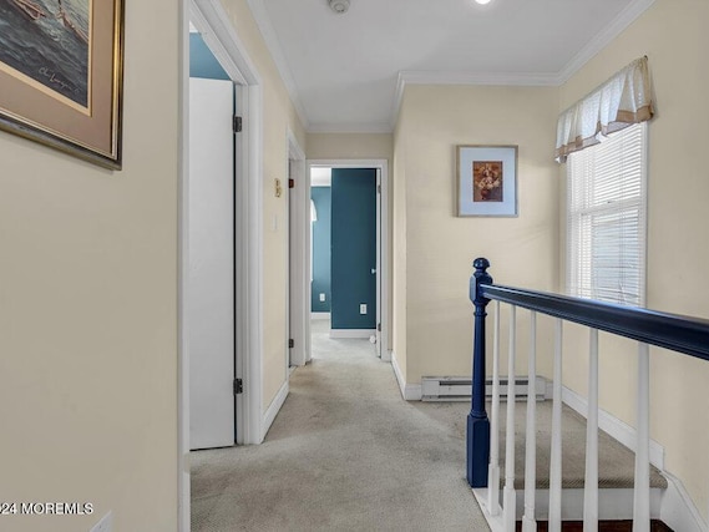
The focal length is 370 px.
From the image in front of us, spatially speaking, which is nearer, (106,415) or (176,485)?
(106,415)

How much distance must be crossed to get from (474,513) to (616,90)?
2.37 meters

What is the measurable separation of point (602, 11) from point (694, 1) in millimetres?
560

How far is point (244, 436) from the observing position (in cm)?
218

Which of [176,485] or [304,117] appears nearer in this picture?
[176,485]

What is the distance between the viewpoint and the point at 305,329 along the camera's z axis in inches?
158

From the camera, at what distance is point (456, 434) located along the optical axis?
2298mm

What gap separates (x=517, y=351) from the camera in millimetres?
2846

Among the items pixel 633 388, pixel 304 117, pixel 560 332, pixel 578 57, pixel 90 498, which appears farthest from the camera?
pixel 304 117

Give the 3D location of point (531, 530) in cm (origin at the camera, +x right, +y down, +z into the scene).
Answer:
(57, 85, 117)

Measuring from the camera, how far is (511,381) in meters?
1.35

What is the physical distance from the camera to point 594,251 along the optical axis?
2.42 meters

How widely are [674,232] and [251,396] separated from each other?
237 centimetres

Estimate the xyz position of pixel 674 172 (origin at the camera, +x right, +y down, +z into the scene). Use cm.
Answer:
(156, -45, 175)

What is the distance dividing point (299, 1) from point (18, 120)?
1890mm

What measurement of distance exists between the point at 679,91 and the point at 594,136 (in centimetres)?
58

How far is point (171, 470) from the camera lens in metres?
1.21

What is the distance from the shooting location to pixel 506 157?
2.84 metres

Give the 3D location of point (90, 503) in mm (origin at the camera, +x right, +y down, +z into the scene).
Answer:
(-594, 537, 862)

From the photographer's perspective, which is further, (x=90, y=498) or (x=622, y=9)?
(x=622, y=9)

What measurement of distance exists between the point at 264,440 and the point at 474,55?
2899 millimetres

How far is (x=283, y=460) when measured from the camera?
6.62 ft

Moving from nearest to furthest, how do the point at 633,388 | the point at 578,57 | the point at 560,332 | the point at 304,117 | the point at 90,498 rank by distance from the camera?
1. the point at 90,498
2. the point at 560,332
3. the point at 633,388
4. the point at 578,57
5. the point at 304,117
